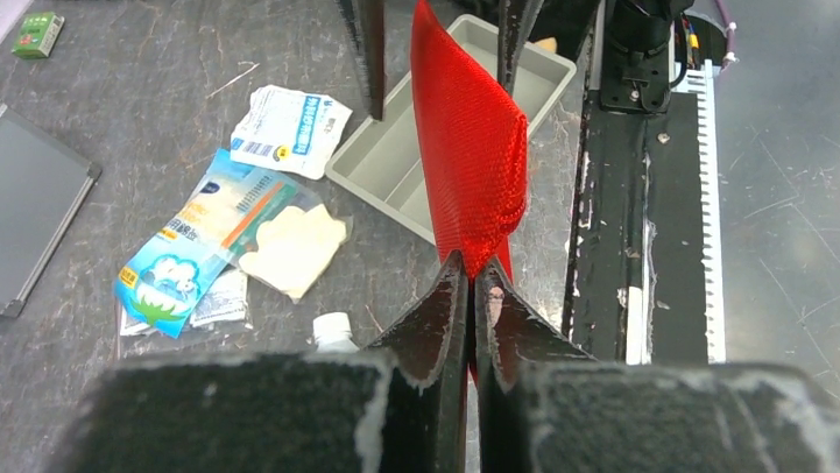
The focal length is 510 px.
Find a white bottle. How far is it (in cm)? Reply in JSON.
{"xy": [331, 324], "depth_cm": 40.3}
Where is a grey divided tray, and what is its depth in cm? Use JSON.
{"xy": [376, 164], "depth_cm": 50.4}
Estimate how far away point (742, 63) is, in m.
0.540
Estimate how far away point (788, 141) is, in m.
0.494
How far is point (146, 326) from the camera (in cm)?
43.0
